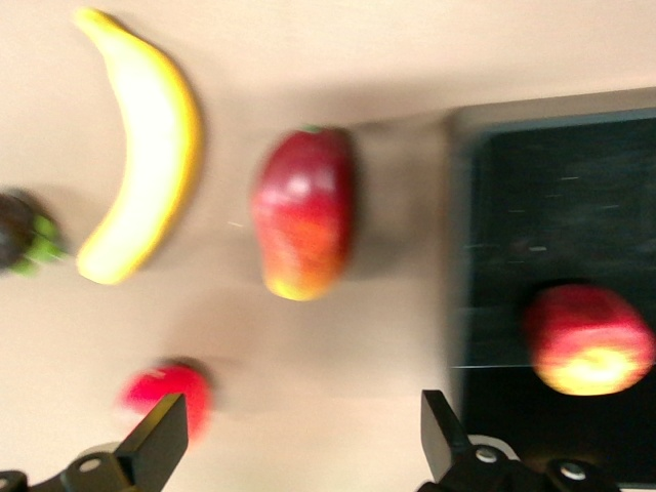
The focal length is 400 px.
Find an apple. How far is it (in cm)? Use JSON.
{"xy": [590, 342], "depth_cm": 24.0}
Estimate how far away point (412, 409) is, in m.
0.376
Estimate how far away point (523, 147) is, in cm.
25.0
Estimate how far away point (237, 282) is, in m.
0.325
